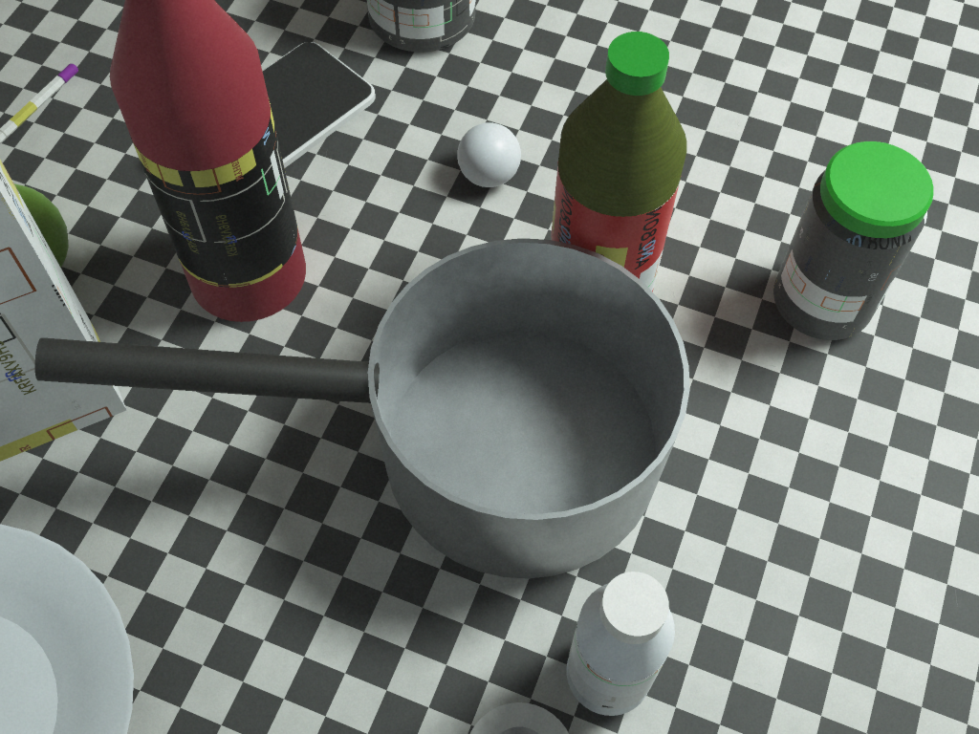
1. Check which of the bottle near (x=620, y=643) and the ball near (x=489, y=155) is farther from the camera.
The ball.
2. From this vantage point, how far off is the pot near (x=480, y=399)? (in cm)
70.1 cm.
3. What's the camera depth reading for pixel (x=167, y=248)? (in cm)
75.9 cm.
4. Which of pixel (x=332, y=25) and pixel (x=204, y=32) is the camera farther from?
Pixel (x=332, y=25).
